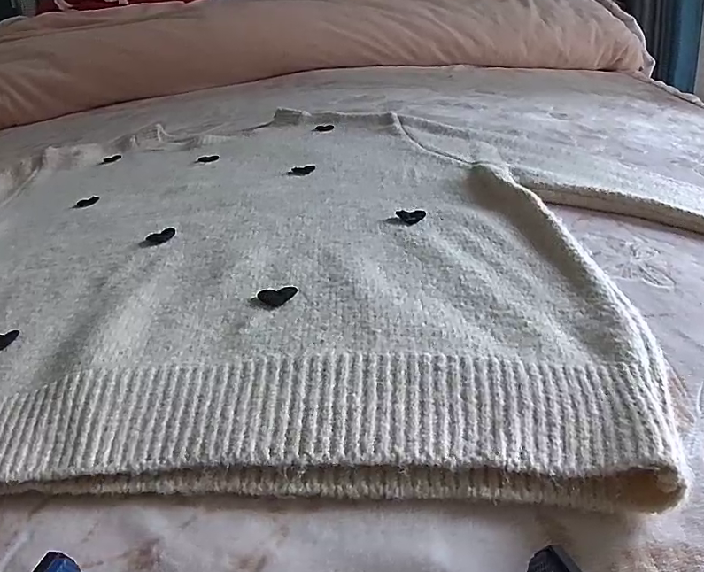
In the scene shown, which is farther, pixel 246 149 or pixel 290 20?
pixel 290 20

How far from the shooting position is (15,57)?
0.89m

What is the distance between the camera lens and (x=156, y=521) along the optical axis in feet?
0.43

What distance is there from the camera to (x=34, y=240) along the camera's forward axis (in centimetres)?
29.7

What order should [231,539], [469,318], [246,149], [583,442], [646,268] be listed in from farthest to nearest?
[246,149] → [646,268] → [469,318] → [583,442] → [231,539]

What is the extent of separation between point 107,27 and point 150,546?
1090 millimetres

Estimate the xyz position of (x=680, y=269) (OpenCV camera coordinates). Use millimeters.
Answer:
(182, -18, 267)

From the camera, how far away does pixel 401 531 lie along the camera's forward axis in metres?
0.13

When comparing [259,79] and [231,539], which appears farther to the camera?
[259,79]

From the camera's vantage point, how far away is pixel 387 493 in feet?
0.47

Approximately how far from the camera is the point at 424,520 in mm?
137

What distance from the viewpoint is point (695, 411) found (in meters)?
0.17

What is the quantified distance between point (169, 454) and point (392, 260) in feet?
0.46

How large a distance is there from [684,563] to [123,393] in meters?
0.18

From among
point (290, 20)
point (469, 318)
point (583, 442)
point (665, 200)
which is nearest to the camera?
point (583, 442)

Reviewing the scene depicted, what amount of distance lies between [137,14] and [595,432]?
110.9cm

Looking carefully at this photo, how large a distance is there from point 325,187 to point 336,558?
257 mm

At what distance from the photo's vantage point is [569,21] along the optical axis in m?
1.27

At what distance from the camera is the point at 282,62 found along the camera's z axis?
1.01m

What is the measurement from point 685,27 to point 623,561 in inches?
81.19

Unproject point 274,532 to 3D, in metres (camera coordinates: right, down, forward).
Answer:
(-0.019, 0.063, 0.129)

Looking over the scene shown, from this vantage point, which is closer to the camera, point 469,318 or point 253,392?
point 253,392

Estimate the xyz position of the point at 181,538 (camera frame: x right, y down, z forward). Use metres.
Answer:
(-0.044, 0.064, 0.125)
